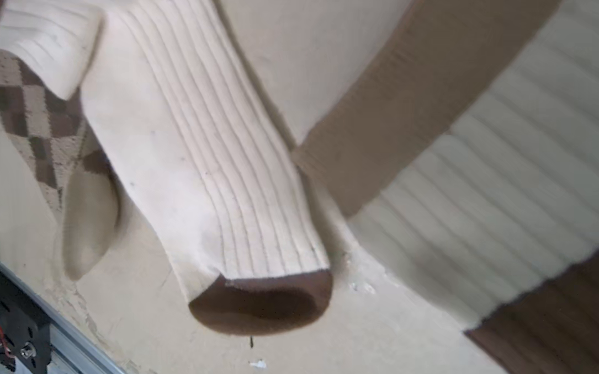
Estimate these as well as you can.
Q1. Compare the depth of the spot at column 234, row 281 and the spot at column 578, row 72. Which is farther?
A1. the spot at column 234, row 281

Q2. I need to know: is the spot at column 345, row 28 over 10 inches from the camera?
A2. nope

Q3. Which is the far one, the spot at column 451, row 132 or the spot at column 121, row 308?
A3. the spot at column 121, row 308

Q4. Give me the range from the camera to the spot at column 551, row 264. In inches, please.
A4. roughly 4.3 inches

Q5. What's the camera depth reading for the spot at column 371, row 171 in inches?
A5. roughly 4.7 inches

